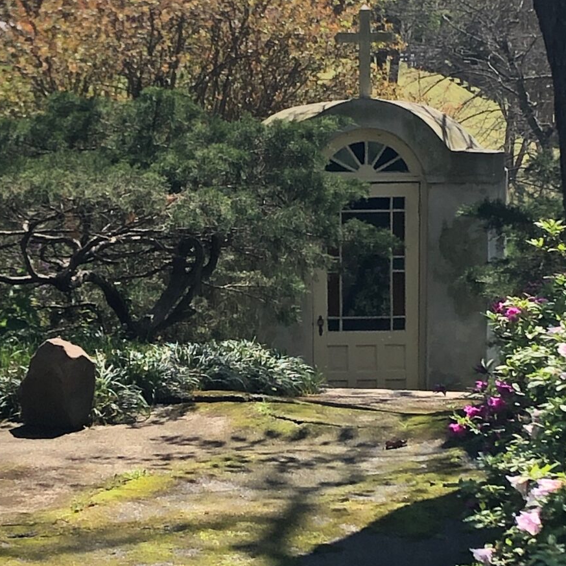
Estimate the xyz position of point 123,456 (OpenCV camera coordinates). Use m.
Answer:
(-1.00, 1.09, 6.84)

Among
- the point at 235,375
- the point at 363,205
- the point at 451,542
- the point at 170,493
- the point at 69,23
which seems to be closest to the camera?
the point at 451,542

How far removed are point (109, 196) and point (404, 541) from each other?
3969mm

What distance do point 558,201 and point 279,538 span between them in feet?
20.9

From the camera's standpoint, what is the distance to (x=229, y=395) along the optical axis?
8.55 m

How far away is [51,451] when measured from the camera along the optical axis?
22.7 ft

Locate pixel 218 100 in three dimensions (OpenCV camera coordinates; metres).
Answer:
(-0.93, -2.65, 15.83)

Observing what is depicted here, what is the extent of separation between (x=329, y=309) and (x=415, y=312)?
3.31 feet

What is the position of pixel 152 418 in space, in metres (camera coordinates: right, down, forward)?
(-0.97, 1.01, 8.11)

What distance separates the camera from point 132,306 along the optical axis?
36.2 feet

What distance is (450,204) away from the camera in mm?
12307

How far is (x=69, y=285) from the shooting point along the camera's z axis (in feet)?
31.8

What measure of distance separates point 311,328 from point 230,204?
4278 millimetres

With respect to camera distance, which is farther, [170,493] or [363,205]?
[363,205]

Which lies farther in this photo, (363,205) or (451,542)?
(363,205)

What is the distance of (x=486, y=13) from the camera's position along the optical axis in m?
20.1

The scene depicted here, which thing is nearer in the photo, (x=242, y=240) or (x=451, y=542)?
(x=451, y=542)

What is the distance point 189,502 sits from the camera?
552 cm

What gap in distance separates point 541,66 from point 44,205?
589 inches

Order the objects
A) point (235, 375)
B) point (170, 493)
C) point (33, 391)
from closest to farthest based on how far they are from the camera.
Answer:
1. point (170, 493)
2. point (33, 391)
3. point (235, 375)

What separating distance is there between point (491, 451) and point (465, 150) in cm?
709

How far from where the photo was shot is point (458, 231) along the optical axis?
12.3m

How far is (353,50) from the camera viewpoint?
53.4 ft
